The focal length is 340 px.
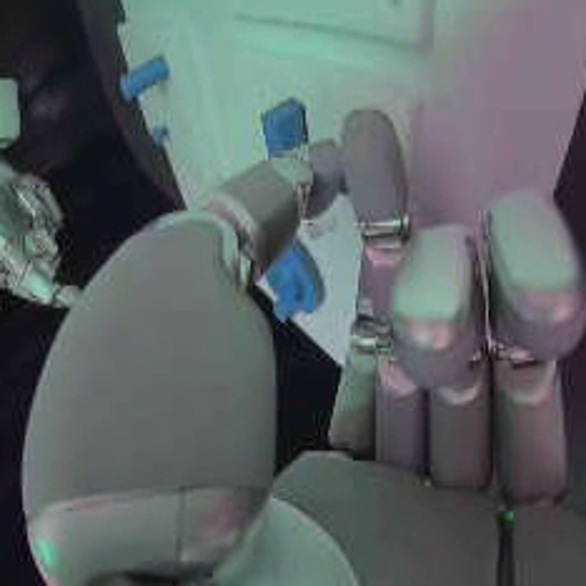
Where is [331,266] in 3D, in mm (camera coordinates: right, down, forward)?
(25, -14, 222)

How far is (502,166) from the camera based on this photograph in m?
0.094

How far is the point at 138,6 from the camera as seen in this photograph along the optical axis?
0.238 metres

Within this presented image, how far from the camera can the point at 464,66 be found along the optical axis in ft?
0.281

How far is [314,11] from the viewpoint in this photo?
0.368 ft

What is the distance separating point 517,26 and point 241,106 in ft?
0.524

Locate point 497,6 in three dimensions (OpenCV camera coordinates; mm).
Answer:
(55, -62, 68)

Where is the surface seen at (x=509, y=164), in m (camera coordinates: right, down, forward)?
(0.069, -0.032, 0.091)

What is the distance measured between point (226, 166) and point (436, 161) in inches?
7.15

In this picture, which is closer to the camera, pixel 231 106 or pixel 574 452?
pixel 574 452

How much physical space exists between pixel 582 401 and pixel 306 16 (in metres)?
0.182

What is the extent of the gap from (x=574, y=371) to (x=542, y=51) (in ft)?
0.355

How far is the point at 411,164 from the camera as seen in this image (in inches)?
4.82

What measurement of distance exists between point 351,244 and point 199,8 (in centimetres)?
14.7

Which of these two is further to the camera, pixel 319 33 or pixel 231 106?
pixel 231 106

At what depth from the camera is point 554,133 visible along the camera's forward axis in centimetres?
7.5

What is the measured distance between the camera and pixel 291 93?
15.3 cm

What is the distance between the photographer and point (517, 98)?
79mm

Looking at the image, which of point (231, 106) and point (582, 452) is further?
point (231, 106)

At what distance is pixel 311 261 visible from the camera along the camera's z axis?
234 millimetres

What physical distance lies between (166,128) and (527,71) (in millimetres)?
323
